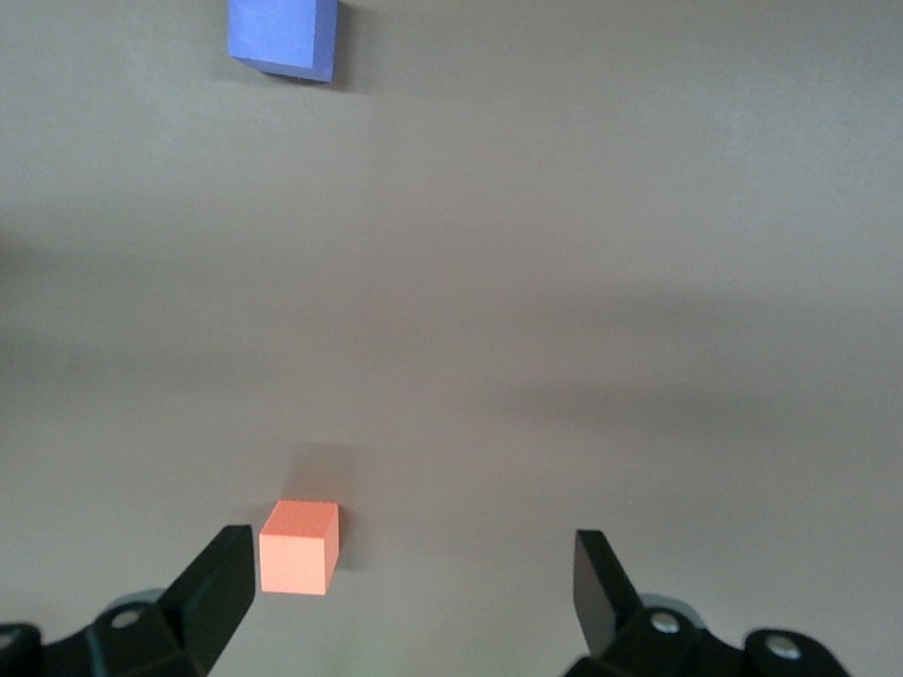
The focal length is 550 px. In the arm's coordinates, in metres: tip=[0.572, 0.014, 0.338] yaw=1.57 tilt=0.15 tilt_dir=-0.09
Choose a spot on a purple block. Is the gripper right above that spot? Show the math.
Purple block: at (282, 35)
Where the gripper would land: (443, 307)
Gap right in the image ≈ -0.105 m
Gap up in the image ≈ 0.208 m
Image right, in the arm's axes = (cos(yaw), sin(yaw)) = (cos(1.57), sin(1.57)) = (0.001, 1.000)
Image up, in the arm's axes = (-sin(yaw), cos(yaw)) = (-1.000, 0.001)
Move = gap right × image right + gap up × image up = -0.105 × (0.001, 1.000) + 0.208 × (-1.000, 0.001) = (-0.208, -0.105) m
Target = tip + move = (0.572, 0.014) + (-0.208, -0.105) = (0.364, -0.091) m
Distance to move = √((-0.208)² + (-0.105)²) = 0.233 m
Lined up (within 0.02 m)? 0.233 ≥ 0.02, so no
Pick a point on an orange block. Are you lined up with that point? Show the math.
Orange block: at (298, 546)
Where the gripper would land: (443, 307)
Gap right in the image ≈ -0.136 m
Gap up in the image ≈ -0.210 m
Image right, in the arm's axes = (cos(yaw), sin(yaw)) = (cos(1.57), sin(1.57)) = (0.001, 1.000)
Image up, in the arm's axes = (-sin(yaw), cos(yaw)) = (-1.000, 0.001)
Move = gap right × image right + gap up × image up = -0.136 × (0.001, 1.000) + (-0.210) × (-1.000, 0.001) = (0.210, -0.136) m
Target = tip + move = (0.572, 0.014) + (0.210, -0.136) = (0.782, -0.122) m
Distance to move = √(0.210² + (-0.136)²) = 0.250 m
Lined up (within 0.02 m)? 0.250 ≥ 0.02, so no
